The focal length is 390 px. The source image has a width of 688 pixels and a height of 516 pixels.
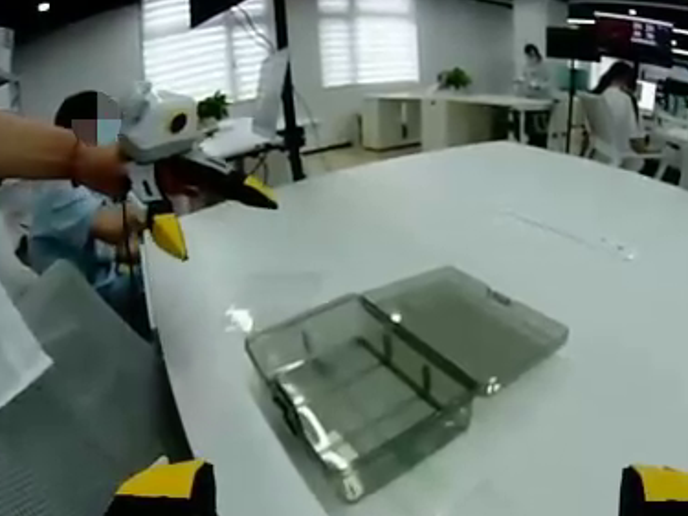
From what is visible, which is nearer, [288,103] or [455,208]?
[455,208]

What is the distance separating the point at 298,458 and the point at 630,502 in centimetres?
23.4

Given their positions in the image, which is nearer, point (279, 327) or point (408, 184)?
point (279, 327)

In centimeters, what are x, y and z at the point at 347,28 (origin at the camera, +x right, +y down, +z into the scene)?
(-9.2, -326.0, 485.4)

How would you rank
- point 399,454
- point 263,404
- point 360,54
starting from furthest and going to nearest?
point 360,54
point 263,404
point 399,454

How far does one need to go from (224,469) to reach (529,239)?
49.5 cm

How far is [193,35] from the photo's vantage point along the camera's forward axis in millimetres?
4253

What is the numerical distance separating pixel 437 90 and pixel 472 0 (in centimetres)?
283.3

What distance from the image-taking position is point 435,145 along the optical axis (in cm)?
402.4

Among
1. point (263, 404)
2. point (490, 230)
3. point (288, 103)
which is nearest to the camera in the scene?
point (263, 404)

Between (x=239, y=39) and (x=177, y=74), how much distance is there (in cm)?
92.2

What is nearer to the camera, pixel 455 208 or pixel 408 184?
pixel 455 208

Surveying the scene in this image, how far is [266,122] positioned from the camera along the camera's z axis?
100.7 centimetres

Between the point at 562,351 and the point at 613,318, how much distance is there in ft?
0.297

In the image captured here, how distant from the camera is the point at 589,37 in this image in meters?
2.607

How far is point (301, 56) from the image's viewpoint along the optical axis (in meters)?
4.763

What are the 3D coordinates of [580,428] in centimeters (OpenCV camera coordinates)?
(17.2, 12.6, 22.9)

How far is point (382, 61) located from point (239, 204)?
5.204m

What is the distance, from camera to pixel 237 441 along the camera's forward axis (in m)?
0.274

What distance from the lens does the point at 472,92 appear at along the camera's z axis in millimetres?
4625

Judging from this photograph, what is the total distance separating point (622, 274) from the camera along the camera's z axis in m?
0.409

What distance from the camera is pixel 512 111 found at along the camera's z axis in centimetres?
381.5

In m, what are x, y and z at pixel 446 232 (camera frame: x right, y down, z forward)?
(0.155, -0.040, 0.577)
